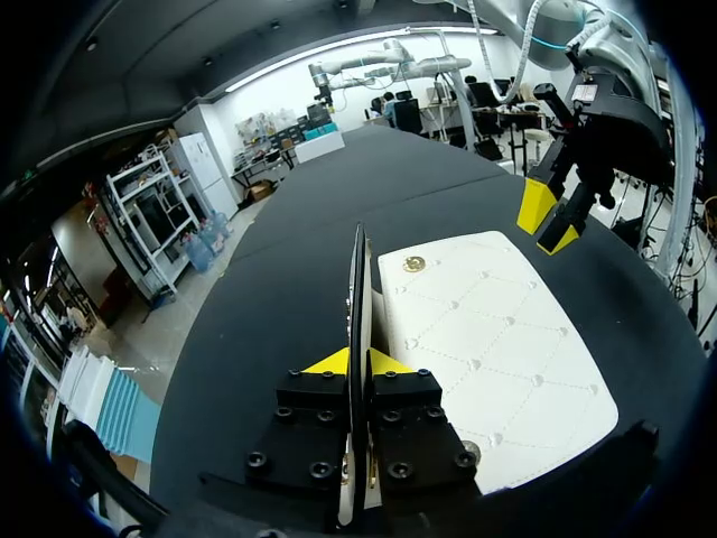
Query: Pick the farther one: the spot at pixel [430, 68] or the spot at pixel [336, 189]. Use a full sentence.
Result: Depth comparison of the spot at pixel [430, 68] and the spot at pixel [336, 189]: the farther is the spot at pixel [430, 68].
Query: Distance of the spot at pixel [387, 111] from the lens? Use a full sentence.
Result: The camera sees the spot at pixel [387, 111] at a depth of 3.74 m.
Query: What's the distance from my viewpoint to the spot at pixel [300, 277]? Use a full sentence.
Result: The spot at pixel [300, 277] has a depth from the camera of 0.35 m.
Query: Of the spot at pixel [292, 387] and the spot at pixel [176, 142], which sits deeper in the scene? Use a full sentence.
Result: In this photo, of the spot at pixel [292, 387] and the spot at pixel [176, 142], the more distant one is the spot at pixel [176, 142].
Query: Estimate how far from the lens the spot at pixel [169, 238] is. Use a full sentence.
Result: The distance from the camera to the spot at pixel [169, 238] is 2.65 m.
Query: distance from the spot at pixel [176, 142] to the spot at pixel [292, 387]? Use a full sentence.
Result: The spot at pixel [176, 142] and the spot at pixel [292, 387] sit about 4.93 m from each other.
